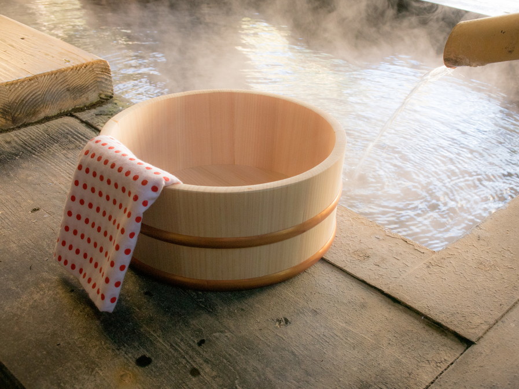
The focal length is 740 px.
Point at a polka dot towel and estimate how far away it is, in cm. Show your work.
Pixel: (106, 216)
Opposite edges: (91, 297), (122, 144)
Size in pixels = sqrt((122 - 91)**2 + (297 - 144)**2) = 156 px
True size ~ 14.0 cm
Depth = focal length * true size / size in pixels = 740 * 14.0 / 156 = 66.4 cm
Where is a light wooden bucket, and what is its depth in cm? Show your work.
Pixel: (235, 186)
Opposite edges: (101, 133), (334, 216)
Size in pixels = sqrt((334 - 101)**2 + (216 - 133)**2) = 247 px
True size ~ 23.8 cm
Depth = focal length * true size / size in pixels = 740 * 23.8 / 247 = 71.3 cm
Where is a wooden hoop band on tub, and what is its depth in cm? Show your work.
Pixel: (235, 283)
Opposite edges: (137, 269), (323, 255)
Size in pixels = sqrt((323 - 137)**2 + (269 - 255)**2) = 187 px
True size ~ 17.7 cm
Depth = focal length * true size / size in pixels = 740 * 17.7 / 187 = 70.0 cm
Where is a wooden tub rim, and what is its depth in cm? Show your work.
Pixel: (257, 186)
Opposite edges: (103, 126), (343, 154)
Size in pixels = sqrt((343 - 103)**2 + (154 - 126)**2) = 242 px
True size ~ 22.5 cm
Depth = focal length * true size / size in pixels = 740 * 22.5 / 242 = 68.8 cm
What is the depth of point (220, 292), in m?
0.702
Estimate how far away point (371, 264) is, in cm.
74.8
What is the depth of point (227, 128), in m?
0.856
